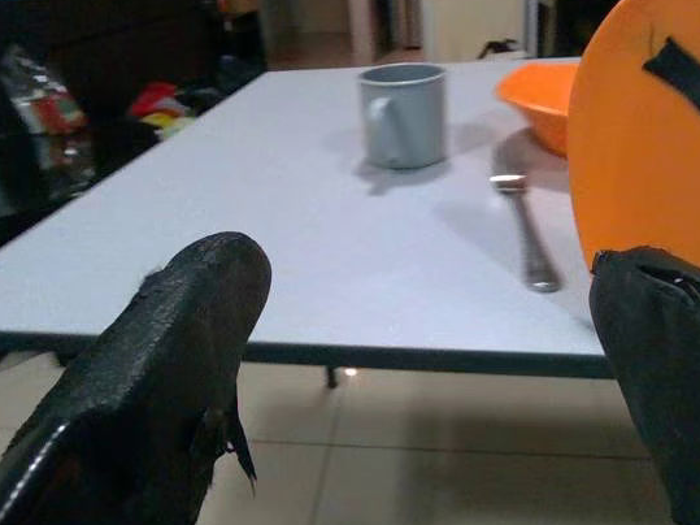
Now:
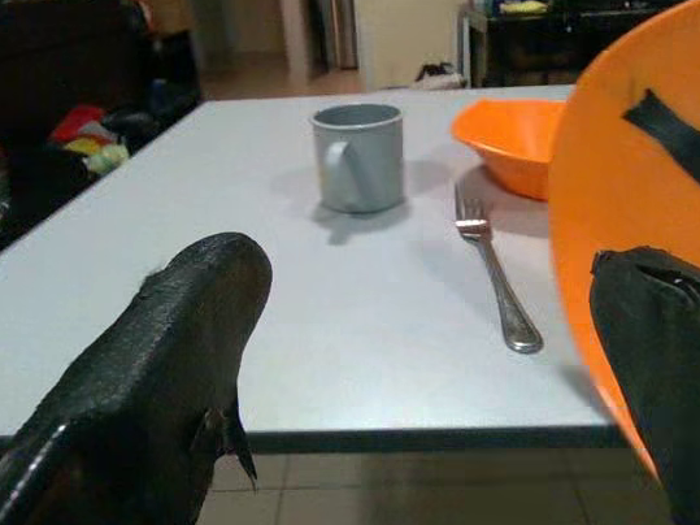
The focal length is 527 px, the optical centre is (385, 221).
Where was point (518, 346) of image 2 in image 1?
[538, 286]
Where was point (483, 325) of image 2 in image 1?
[507, 268]
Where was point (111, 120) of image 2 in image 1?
[182, 94]
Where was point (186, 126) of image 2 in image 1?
[247, 93]
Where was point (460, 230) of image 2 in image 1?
[496, 185]
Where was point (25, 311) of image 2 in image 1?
[97, 243]
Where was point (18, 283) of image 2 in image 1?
[93, 222]
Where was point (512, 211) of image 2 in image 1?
[553, 169]
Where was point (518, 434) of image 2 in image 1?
[528, 361]
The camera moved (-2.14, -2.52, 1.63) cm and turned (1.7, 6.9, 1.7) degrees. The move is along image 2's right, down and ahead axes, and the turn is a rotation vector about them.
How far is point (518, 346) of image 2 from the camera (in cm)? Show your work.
In image 1: (538, 286)
Lens distortion: small
Corrected for the turn = (538, 286) rotated by (-1.7, -6.9, -1.7) degrees = (474, 296)
Shift in y = 296 - 346 = -50 px
Pixels from centre = 296 - 221 = 75 px
Depth = (focal length * move down - pixels from centre * move ahead) / shift = (527 * (-2.52) - 75 * 1.63) / (-50) = (-1328.04 - 122.25) / (-50) = -1450.29 / (-50) = 29.0 cm
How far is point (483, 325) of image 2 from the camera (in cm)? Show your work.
In image 1: (507, 268)
Lens distortion: small
Corrected for the turn = (507, 268) rotated by (-1.7, -6.9, -1.7) degrees = (443, 280)
Shift in y = 280 - 325 = -45 px
Pixels from centre = 280 - 221 = 59 px
Depth = (focal length * move down - pixels from centre * move ahead) / shift = (527 * (-2.52) - 59 * 1.63) / (-45) = (-1328.04 - 96.17) / (-45) = -1424.21 / (-45) = 31.6 cm
